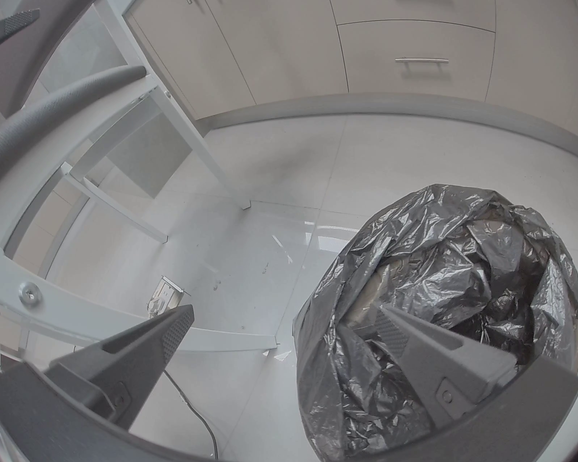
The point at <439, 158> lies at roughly 17 in from the camera.
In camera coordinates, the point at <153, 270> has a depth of 21 in.
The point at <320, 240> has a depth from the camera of 17 in.
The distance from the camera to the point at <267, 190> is 22 in.
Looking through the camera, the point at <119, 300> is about 20 in away.
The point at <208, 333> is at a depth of 7 in.
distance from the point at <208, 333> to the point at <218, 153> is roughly 31 in
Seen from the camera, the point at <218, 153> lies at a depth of 30 in.
